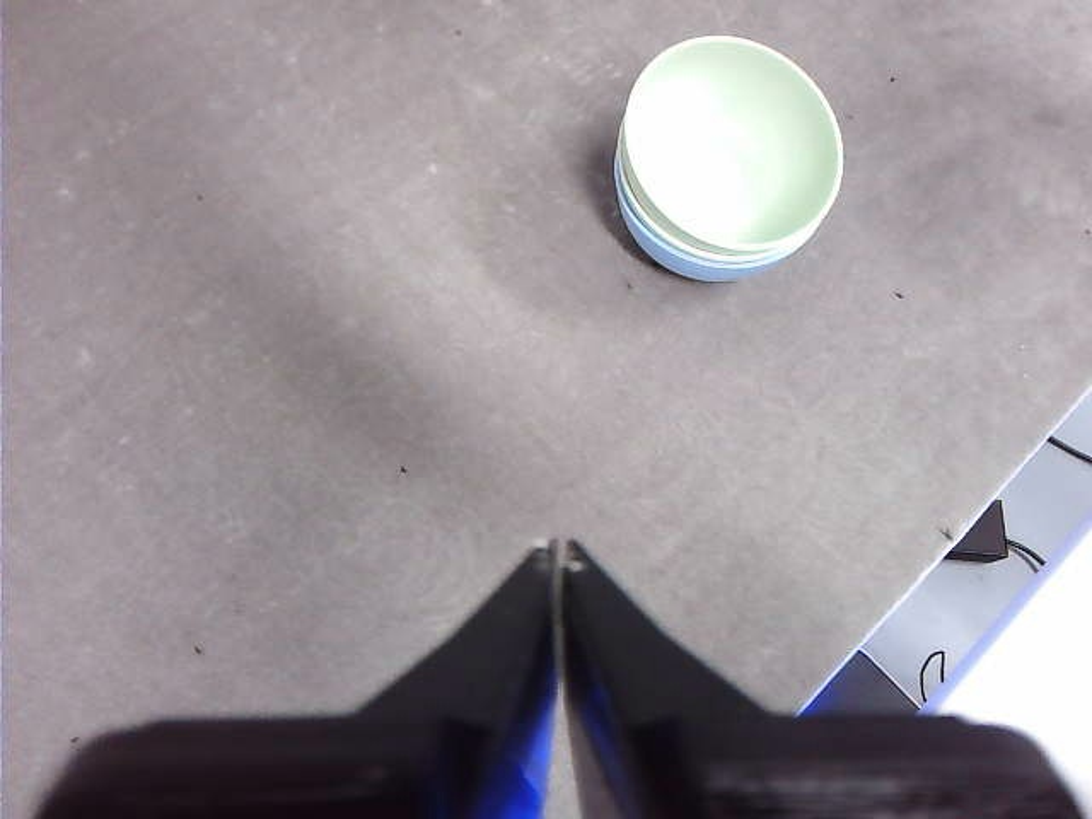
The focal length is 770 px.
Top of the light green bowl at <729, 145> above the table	6.8 cm
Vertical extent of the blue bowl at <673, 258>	4.2 cm
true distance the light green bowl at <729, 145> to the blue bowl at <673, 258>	10.6 cm
